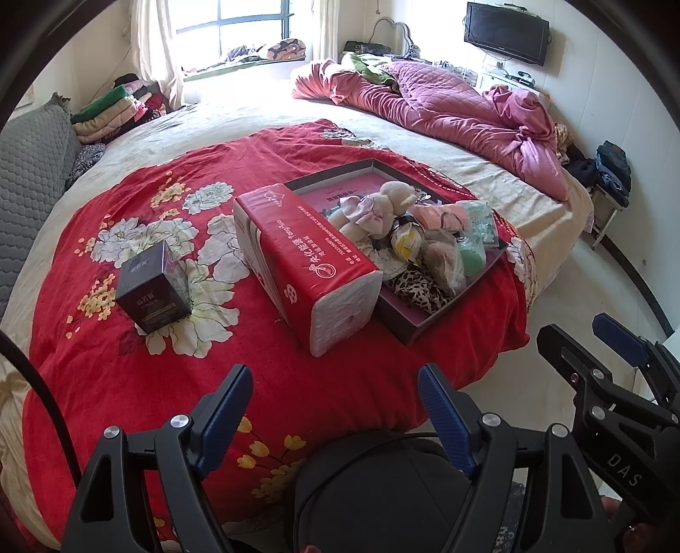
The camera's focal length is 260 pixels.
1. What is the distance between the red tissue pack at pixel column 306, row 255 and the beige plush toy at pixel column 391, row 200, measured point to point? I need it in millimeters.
Best guess: 126 millimeters.
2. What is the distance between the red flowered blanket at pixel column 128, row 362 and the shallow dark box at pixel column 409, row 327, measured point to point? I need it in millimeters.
Best guess: 324 millimeters.
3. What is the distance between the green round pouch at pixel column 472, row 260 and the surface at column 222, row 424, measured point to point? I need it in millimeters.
Best guess: 299 millimeters.
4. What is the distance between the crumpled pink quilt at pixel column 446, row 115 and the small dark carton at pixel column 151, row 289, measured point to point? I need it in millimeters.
Best guess: 908 millimeters.
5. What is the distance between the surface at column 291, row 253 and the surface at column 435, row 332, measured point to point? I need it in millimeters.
Best guess: 173 millimeters.
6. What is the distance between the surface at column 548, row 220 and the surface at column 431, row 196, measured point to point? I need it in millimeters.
Best guess: 327 millimeters.
